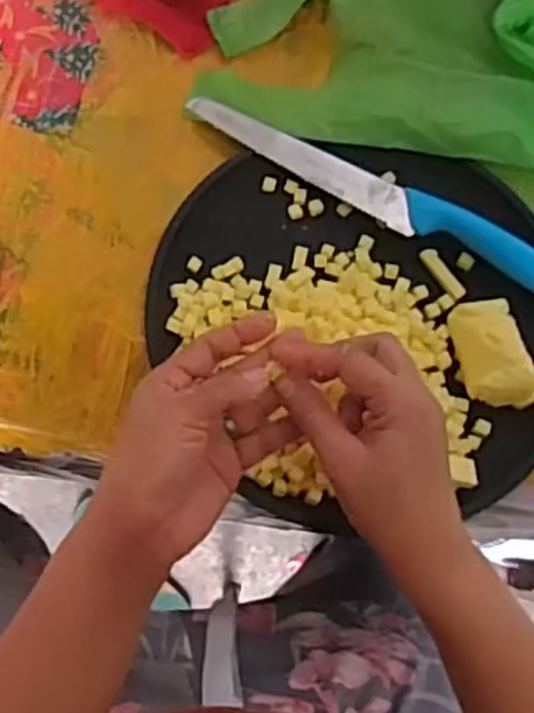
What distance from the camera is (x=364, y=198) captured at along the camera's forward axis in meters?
0.592

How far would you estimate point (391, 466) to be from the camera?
0.419 metres

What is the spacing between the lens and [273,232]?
0.596m

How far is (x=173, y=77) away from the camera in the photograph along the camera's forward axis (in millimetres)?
627

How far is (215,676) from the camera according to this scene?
527mm

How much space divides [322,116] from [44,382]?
290mm

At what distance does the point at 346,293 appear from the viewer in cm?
57.7

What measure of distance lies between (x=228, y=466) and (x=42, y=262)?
0.237 meters

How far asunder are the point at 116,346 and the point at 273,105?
0.224 m

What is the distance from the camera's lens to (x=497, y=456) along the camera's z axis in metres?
0.560

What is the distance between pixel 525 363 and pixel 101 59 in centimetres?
40.2

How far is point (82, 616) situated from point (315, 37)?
483mm

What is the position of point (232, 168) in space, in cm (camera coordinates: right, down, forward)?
(-2.8, -14.6, 60.1)

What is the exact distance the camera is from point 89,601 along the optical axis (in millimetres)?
393

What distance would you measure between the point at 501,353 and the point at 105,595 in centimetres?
30.6

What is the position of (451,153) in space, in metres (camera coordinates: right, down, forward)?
(0.135, -0.153, 0.602)

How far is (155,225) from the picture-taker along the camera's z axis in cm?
59.4

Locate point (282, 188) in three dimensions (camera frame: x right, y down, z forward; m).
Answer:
(0.010, -0.130, 0.604)
